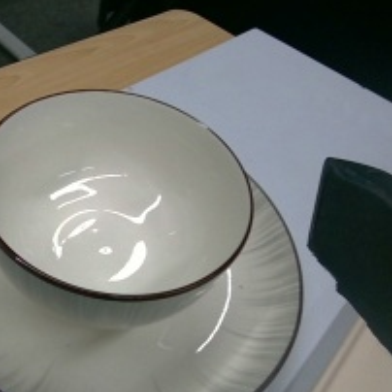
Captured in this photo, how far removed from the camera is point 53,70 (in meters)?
0.361

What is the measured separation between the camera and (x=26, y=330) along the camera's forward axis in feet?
0.596

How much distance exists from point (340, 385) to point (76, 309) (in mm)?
145

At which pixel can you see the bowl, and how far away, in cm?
(121,199), 21.1 cm

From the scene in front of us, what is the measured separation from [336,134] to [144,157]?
212 millimetres

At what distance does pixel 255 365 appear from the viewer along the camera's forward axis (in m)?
0.187

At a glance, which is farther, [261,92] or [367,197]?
[261,92]

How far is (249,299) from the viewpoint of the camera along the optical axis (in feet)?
0.721

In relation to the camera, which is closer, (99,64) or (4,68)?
(4,68)

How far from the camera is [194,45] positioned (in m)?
0.449

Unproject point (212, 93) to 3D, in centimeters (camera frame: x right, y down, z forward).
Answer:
(1.2, -8.6, 36.5)

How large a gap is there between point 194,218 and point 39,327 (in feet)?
0.291

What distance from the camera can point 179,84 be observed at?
0.362 meters

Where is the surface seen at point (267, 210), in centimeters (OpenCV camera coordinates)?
(3.8, 0.8, 24.4)

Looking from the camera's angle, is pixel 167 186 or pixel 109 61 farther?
pixel 109 61

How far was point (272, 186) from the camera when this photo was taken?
0.308 metres

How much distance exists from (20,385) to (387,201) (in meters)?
0.142

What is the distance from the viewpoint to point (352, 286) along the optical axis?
9.7 centimetres
